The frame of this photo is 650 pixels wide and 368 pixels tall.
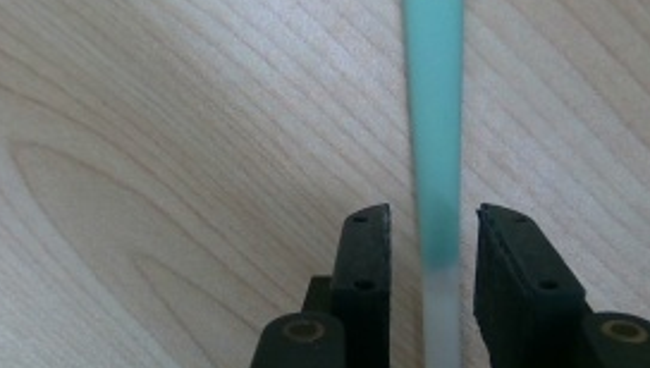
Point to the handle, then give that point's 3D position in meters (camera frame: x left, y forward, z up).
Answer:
(433, 72), at (-0.026, 0.123, 0.026)

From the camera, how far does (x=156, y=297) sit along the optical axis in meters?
0.13

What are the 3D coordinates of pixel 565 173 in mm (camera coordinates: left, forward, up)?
(-61, 125, 3)

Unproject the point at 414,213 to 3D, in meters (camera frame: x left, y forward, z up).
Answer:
(-0.023, 0.129, -0.008)

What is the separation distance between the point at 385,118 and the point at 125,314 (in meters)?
0.08

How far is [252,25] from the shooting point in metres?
0.13

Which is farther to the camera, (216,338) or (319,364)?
(216,338)

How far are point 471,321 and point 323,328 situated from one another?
0.07 m

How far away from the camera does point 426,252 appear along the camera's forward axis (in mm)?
126

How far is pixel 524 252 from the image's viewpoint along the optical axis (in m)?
0.08

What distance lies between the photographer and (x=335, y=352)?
2.59 inches

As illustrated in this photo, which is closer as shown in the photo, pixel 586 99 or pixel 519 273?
pixel 519 273

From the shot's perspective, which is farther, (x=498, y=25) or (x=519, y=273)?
(x=498, y=25)

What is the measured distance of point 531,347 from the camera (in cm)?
7.0

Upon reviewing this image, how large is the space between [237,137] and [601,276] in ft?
0.32

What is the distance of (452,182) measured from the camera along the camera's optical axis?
0.408 ft

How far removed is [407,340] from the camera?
0.13 metres

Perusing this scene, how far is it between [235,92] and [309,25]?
0.02 m
